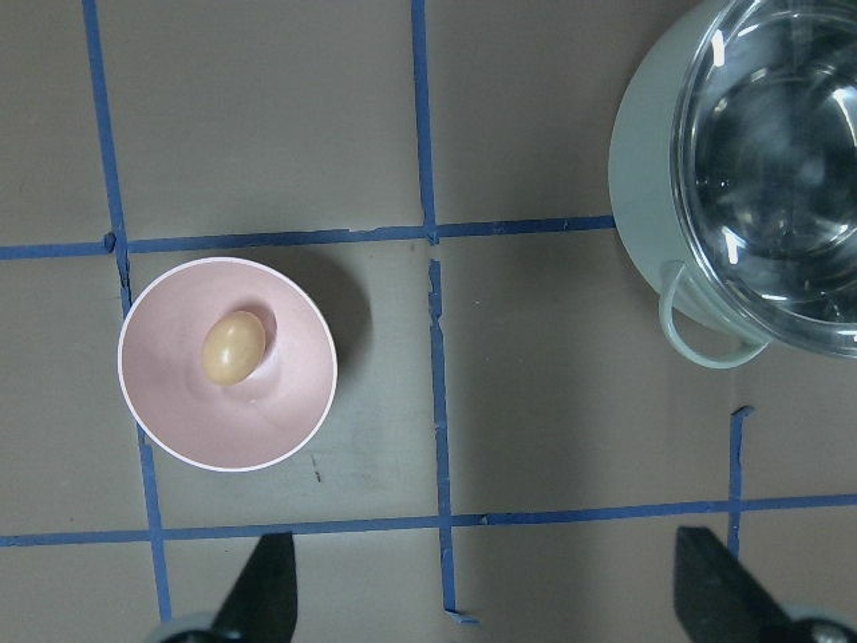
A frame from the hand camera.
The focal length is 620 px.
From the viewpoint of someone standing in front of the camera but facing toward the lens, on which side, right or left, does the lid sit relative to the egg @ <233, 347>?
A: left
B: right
A
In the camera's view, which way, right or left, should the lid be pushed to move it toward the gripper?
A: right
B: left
B
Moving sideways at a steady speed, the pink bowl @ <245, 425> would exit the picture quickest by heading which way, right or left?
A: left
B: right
A
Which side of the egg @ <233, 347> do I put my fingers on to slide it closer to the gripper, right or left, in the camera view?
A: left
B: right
A
